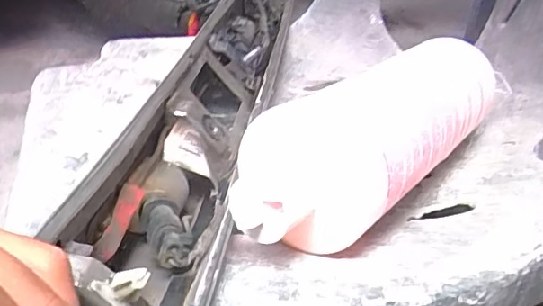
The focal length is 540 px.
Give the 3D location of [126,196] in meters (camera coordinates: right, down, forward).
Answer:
(-0.065, 0.020, 0.243)

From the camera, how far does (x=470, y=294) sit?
9.92 inches

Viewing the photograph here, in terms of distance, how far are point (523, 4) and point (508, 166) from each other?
130mm

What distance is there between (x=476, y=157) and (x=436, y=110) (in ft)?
0.338

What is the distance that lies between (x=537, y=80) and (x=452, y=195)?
0.118 meters

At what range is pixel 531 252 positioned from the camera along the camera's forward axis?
0.837 feet

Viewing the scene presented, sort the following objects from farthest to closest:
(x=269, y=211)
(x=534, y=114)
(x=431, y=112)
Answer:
(x=534, y=114) → (x=431, y=112) → (x=269, y=211)

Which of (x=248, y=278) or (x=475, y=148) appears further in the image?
(x=475, y=148)

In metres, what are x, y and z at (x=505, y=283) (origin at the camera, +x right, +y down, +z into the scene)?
(0.110, 0.061, 0.254)

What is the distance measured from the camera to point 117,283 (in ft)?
0.590

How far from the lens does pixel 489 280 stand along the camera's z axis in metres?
0.253

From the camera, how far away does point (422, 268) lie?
260mm

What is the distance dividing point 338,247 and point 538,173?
164mm

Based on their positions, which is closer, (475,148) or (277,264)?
(277,264)

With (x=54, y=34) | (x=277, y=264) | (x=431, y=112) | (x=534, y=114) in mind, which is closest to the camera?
(x=277, y=264)

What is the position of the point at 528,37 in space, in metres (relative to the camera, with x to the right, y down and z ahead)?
(0.193, -0.087, 0.406)

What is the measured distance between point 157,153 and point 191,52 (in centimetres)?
9.5

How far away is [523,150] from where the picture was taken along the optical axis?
37.3 cm

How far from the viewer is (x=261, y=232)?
245 millimetres

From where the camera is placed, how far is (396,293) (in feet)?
0.805

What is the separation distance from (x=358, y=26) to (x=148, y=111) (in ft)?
0.994

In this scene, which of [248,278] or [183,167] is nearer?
[248,278]

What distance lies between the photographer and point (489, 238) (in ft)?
0.951
